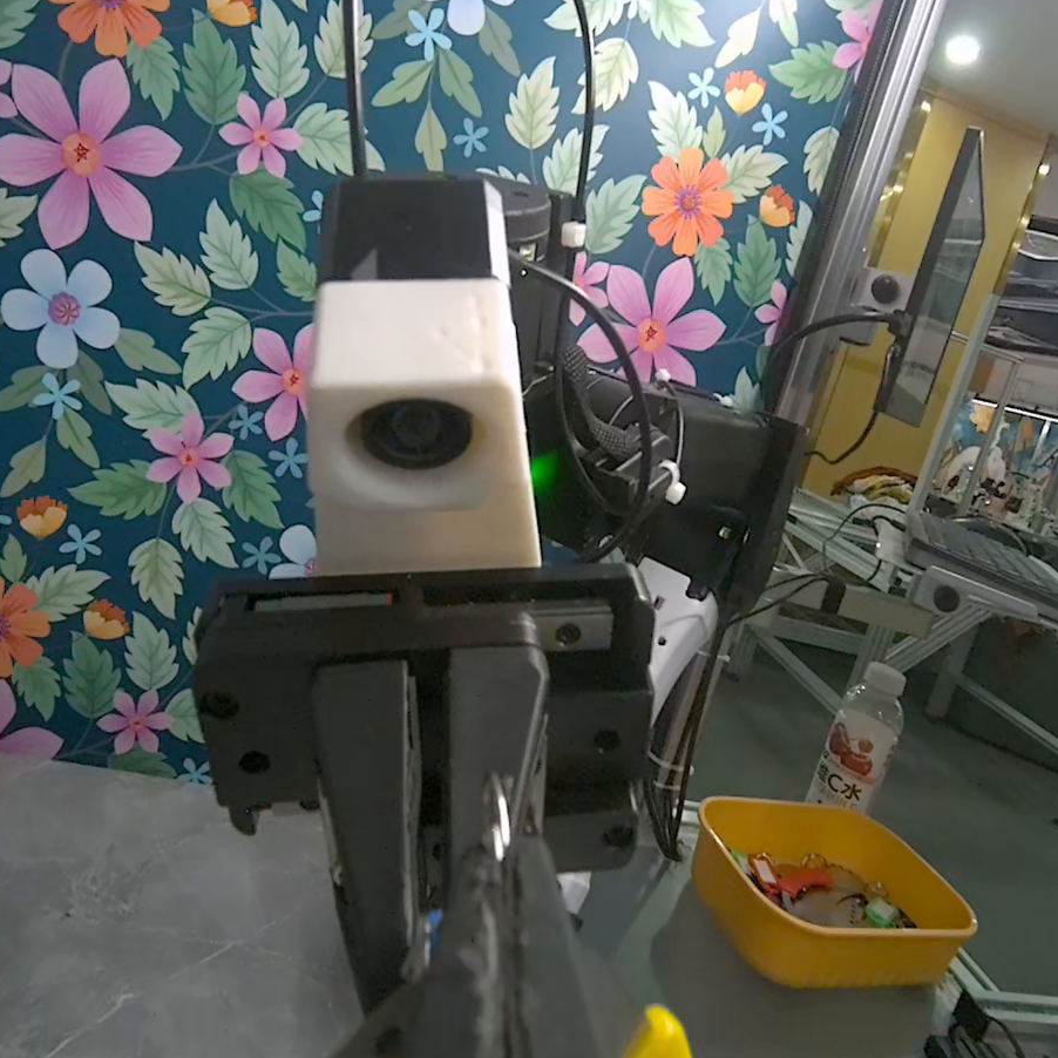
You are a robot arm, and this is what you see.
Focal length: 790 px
Operator: To get the bottle seen at (865,731) out of the picture by the longest sideways route, do I slide it left or right?
Robot: left
Operator: With x growing to the right, is centre_x minus the bottle seen at (865,731)'s x less than zero?
Robot: yes
Operator: Which edge of the photo, left or right, is the yellow bin seen at (809,955) farther from?
Robot: left
Operator: If x were measured leftward from the right edge, which of the yellow bin seen at (809,955) and the image centre would have the higher x, the object or the centre?
Robot: the centre
